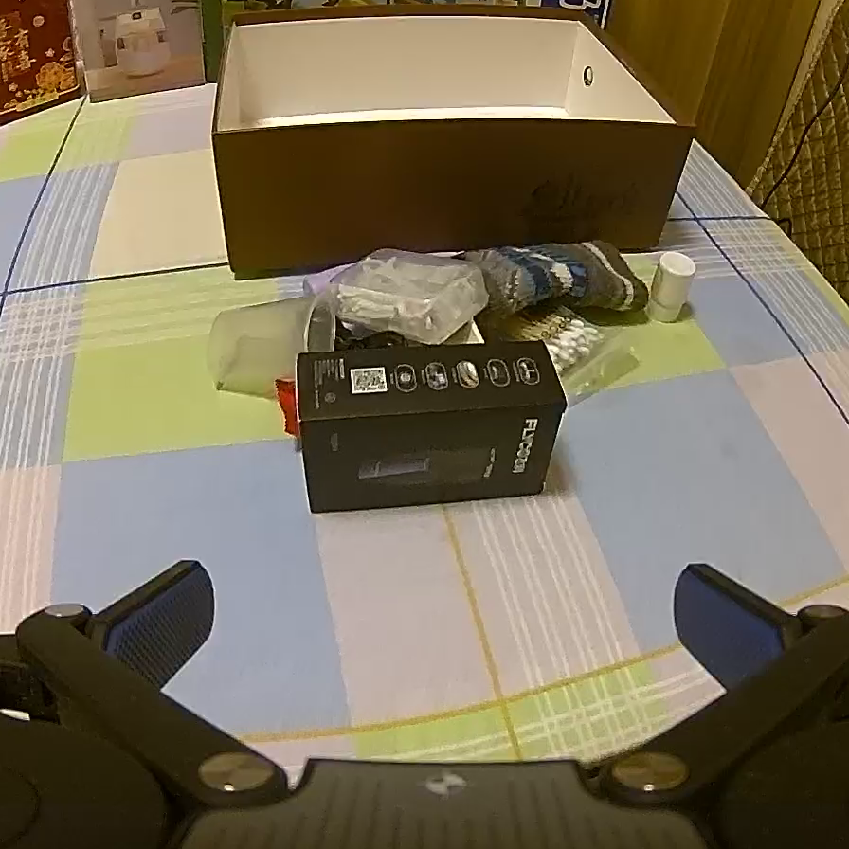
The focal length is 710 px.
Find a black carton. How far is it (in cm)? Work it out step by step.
Pixel: (396, 426)
Opposite edges: (300, 433), (562, 413)
Span in the image = sqrt((562 - 300)^2 + (433 - 413)^2) = 263 px
Actual span ≈ 12.5 cm
Depth = focal length * actual span / span in the image = 710 * 12.5 / 263 = 33.7 cm
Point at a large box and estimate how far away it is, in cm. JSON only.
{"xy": [443, 127], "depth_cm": 43.7}
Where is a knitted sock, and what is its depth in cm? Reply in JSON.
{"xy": [586, 273], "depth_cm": 46.0}
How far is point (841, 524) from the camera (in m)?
0.39
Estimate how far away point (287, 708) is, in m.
0.30
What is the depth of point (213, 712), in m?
0.29
